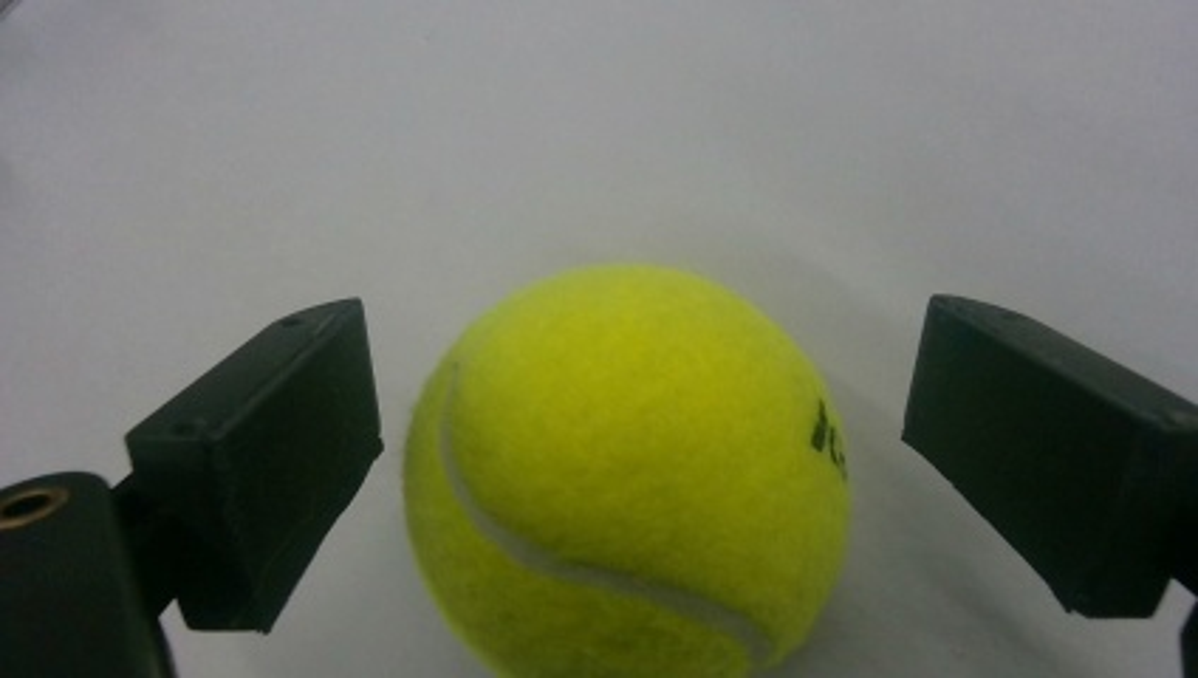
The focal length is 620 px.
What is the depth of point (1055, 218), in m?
0.128
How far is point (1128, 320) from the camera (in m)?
0.119
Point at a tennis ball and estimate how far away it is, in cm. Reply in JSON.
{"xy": [625, 490], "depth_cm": 6.8}
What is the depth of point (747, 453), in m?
0.071
